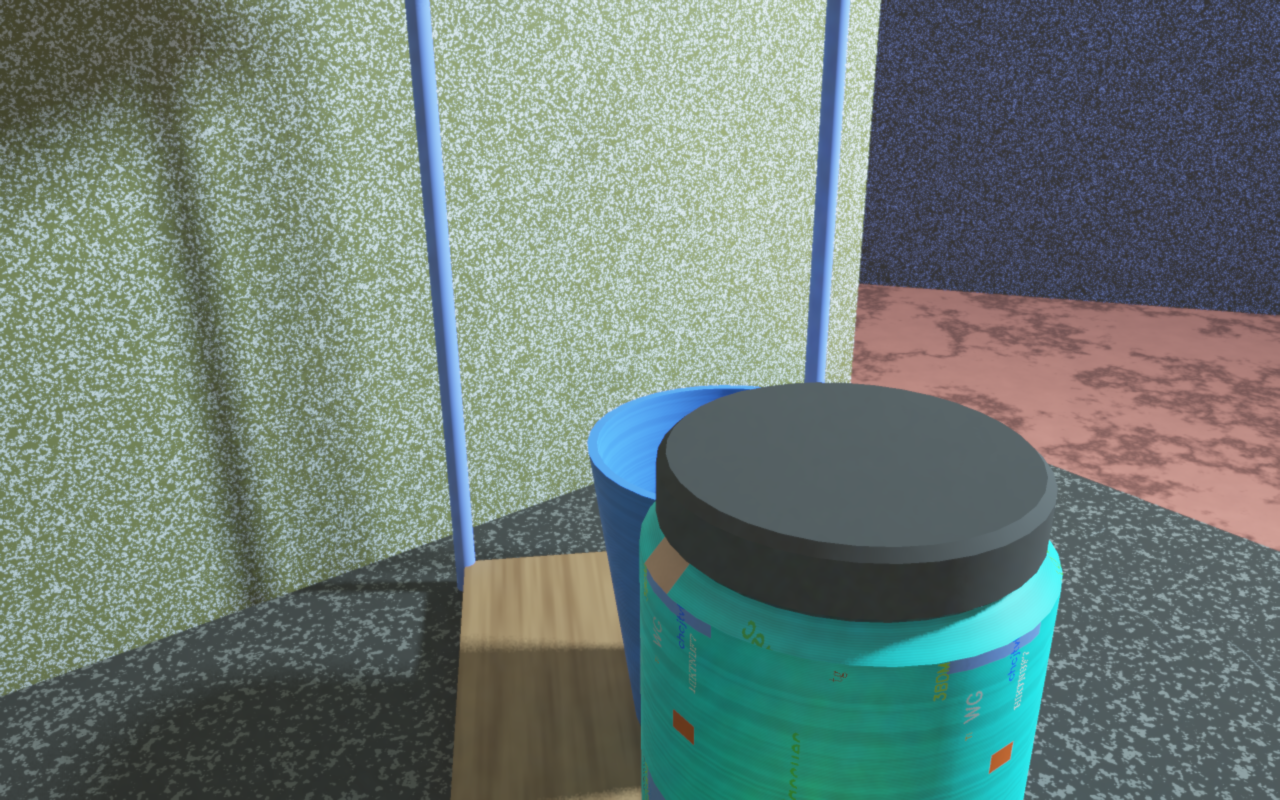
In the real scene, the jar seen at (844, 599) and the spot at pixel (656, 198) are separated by 378 millimetres, point to point.
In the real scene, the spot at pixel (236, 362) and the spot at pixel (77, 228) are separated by 77 millimetres, point to point.
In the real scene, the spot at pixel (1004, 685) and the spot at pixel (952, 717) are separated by 12 millimetres, point to point.
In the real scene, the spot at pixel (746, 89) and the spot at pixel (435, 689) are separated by 341 millimetres, point to point.
